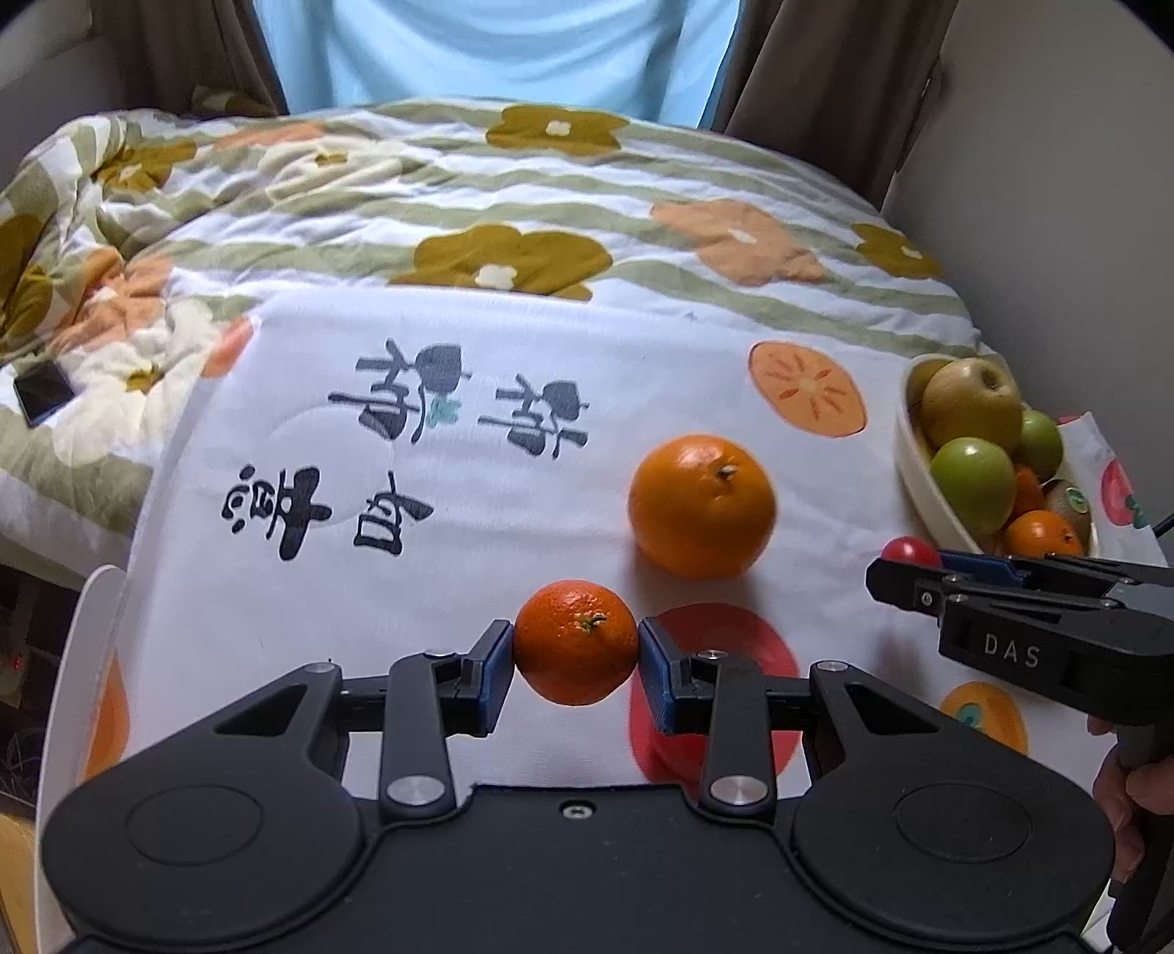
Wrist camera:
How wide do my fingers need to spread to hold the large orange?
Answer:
2.4 inches.
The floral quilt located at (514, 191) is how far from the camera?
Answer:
29.8 inches.
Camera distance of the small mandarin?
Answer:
5.3 inches.
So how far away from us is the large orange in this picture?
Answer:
7.8 inches.
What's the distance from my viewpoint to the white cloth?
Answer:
9.8 inches.
